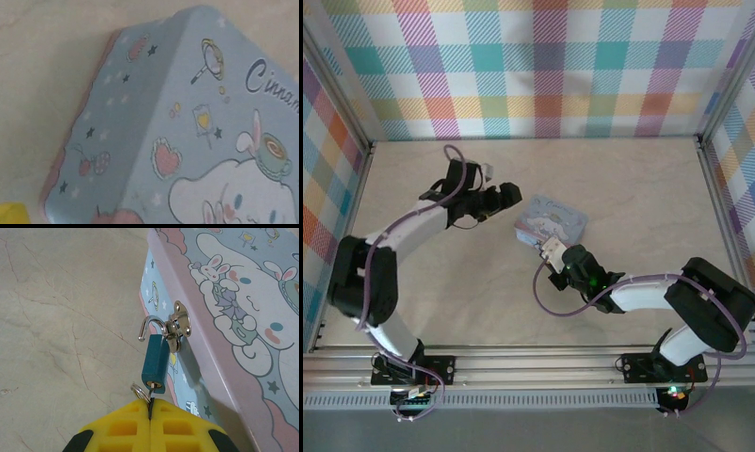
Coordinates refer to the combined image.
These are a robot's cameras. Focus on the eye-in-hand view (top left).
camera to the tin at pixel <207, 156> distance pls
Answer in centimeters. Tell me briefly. The tin at pixel <207, 156> lies at roughly 18cm from the camera.
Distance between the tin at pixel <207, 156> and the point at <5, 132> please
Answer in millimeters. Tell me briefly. Taking depth into account, the tin at pixel <207, 156> and the point at <5, 132> are 104mm apart.
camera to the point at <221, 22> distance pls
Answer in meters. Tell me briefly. From the viewpoint of this photo, the point at <221, 22> is 0.18m away.
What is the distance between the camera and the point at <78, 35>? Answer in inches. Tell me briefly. From where the picture was taken, the point at <78, 35> is about 9in away.
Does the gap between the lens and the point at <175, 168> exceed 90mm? Yes
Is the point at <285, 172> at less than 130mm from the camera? No
